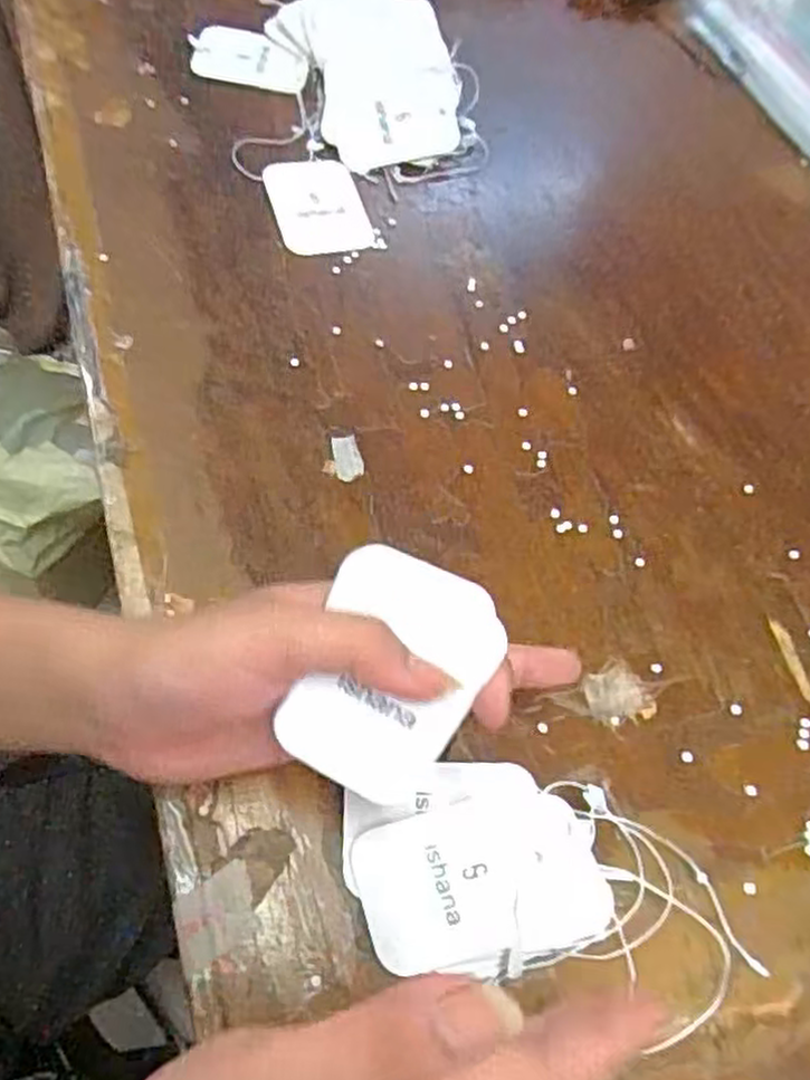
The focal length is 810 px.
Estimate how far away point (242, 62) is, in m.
0.49
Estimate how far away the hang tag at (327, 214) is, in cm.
45.0
